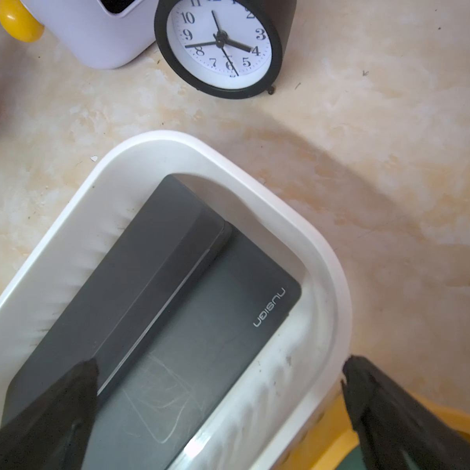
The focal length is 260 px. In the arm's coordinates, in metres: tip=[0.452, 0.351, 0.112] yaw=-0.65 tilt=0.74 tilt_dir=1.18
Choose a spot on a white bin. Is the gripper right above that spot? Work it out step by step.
White bin: at (47, 281)
Spot straight below the gripper: (244, 350)
Error right in the image ≈ -0.129 m
Error up in the image ≈ 0.038 m
Image right, in the arm's axes = (cos(yaw), sin(yaw)) = (cos(-0.65), sin(-0.65)) = (0.796, -0.605)
Image up, in the arm's axes = (-sin(yaw), cos(yaw)) = (0.605, 0.796)
Move = error right × image right + error up × image up = -0.129 × (0.796, -0.605) + 0.038 × (0.605, 0.796) = (-0.080, 0.108) m
Goal = tip + move = (0.452, 0.351) + (-0.080, 0.108) = (0.372, 0.459) m
Length of the move = √((-0.080)² + 0.108²) = 0.134 m
Lined up (within 0.02 m)? 0.134 ≥ 0.02, so no
